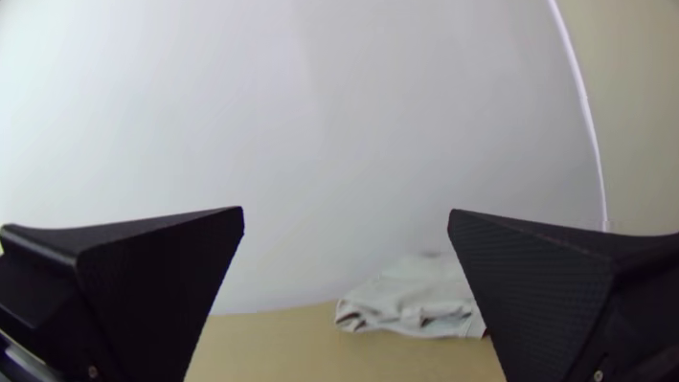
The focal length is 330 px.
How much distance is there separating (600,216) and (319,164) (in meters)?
0.652

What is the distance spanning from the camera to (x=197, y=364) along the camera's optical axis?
1.379ft

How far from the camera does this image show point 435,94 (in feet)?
1.901

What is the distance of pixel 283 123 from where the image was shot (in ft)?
1.946

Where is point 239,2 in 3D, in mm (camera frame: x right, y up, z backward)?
(-208, 375, -567)

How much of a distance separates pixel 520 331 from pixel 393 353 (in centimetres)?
34.8

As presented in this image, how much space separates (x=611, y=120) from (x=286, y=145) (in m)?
0.739

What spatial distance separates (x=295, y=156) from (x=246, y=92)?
15.5 centimetres

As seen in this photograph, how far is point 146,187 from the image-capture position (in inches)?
24.23

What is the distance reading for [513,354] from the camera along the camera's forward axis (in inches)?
2.77

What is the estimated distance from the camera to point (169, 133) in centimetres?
60.1

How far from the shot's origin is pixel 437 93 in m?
0.579

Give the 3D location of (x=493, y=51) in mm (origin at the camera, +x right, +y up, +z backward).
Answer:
(313, 271, -566)

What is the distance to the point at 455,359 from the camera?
0.318m
